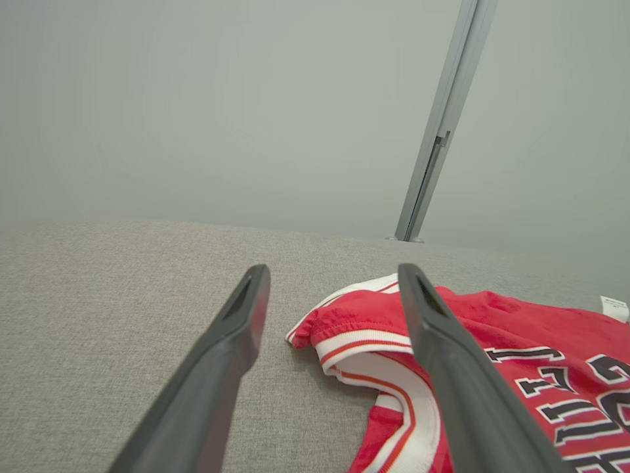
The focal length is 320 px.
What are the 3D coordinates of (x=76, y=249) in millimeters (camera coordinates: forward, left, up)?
(345, 244, -13)

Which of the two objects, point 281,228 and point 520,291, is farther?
point 281,228

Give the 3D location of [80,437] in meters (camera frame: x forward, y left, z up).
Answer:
(0.176, 0.123, -0.106)

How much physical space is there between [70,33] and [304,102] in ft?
1.310

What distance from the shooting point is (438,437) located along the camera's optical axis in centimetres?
15.3

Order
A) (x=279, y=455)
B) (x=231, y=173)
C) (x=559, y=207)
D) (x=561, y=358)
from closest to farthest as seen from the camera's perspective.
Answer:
(x=279, y=455) → (x=561, y=358) → (x=231, y=173) → (x=559, y=207)

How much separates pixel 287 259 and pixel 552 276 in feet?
1.210

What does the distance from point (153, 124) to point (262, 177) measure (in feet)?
0.717

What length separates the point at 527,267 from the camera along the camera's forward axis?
0.438 meters

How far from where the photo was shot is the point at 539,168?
0.717 m

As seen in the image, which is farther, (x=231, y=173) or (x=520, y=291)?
(x=231, y=173)

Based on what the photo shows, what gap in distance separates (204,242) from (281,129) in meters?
0.334

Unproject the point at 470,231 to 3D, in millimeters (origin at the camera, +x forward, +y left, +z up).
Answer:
(791, -392, 11)

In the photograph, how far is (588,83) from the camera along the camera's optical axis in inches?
24.85

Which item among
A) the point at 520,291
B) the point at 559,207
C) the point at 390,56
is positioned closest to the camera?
the point at 520,291

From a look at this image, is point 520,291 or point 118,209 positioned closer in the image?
point 520,291

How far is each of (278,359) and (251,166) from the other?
1.632ft

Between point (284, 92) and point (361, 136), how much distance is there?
17.2 centimetres

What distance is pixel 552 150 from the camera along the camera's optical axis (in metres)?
0.698

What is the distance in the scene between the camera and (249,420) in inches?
7.66

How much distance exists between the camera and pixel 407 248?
1.439 feet

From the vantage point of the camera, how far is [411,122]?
0.648 meters

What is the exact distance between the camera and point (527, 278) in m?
0.402
